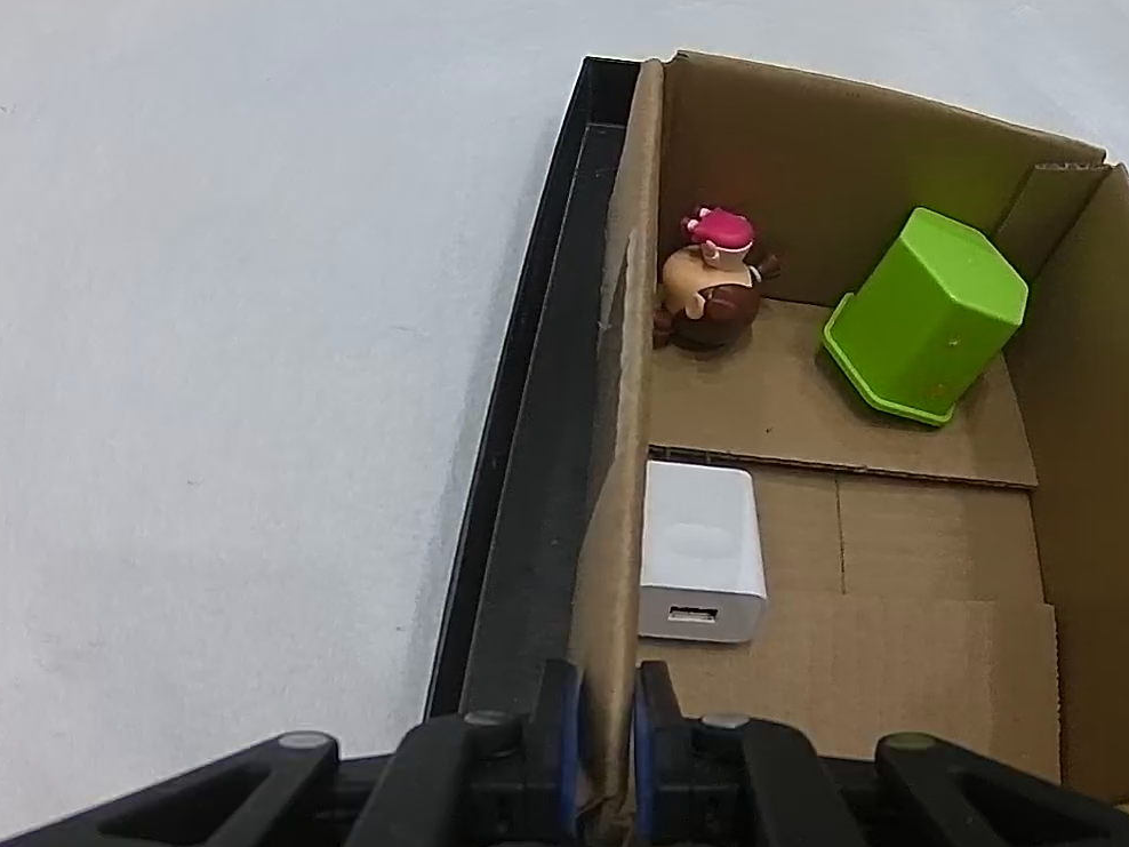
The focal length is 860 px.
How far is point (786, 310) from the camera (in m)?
0.292
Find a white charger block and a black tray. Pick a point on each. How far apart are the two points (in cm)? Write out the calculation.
White charger block: at (702, 543), depth ≈ 22.3 cm
Black tray: at (498, 646), depth ≈ 24.4 cm
Offset across the image ≈ 6.5 cm
Depth offset = 24.4 - 22.3 = 2.1 cm
Straight-line distance = √(offset across the image² + depth offset²) = √(6.5² + 2.1²) = 6.8 cm
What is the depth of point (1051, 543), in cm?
25.2
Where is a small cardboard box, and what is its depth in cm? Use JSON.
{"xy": [1031, 580], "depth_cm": 25.6}
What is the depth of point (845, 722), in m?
0.228
